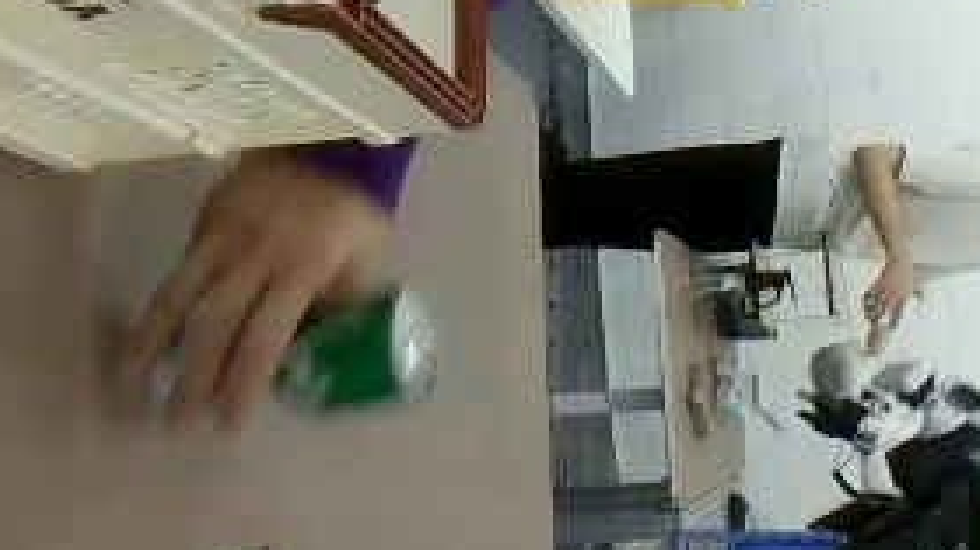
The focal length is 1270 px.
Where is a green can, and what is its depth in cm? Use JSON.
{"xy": [362, 352], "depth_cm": 51.5}
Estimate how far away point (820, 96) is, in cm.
345.8
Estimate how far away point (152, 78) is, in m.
0.376
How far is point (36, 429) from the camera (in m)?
0.444
